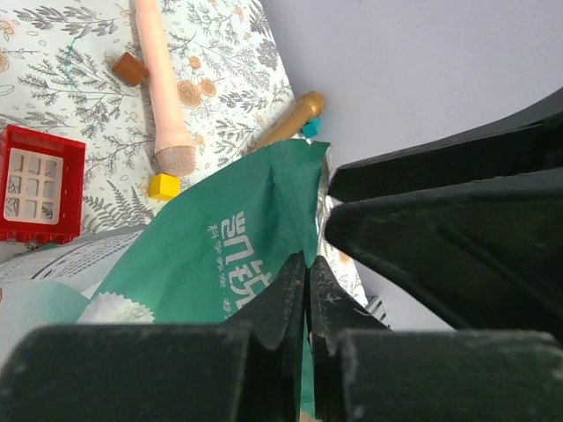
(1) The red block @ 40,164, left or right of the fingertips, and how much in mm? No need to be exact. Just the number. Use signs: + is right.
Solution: -269
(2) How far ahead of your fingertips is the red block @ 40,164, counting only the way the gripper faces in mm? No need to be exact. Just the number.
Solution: 196
